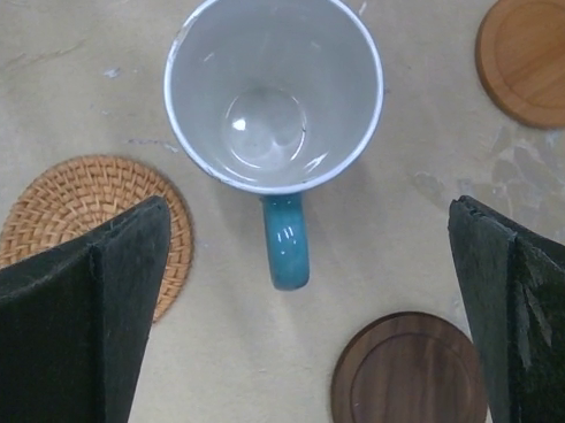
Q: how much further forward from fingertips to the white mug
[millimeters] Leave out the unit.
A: 125
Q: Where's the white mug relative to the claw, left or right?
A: left
